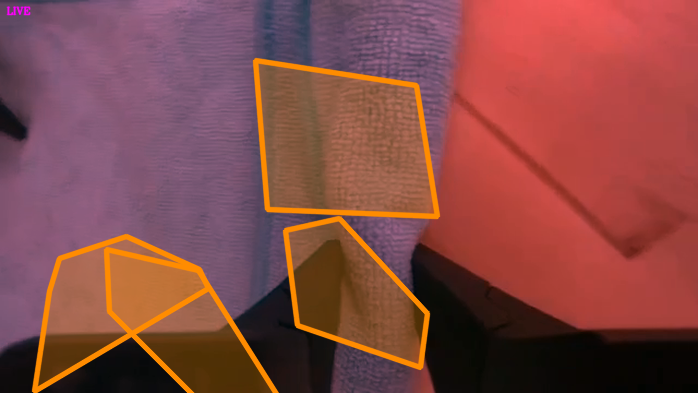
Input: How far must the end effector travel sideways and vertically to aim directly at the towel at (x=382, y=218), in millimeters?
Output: left 1 / up 15
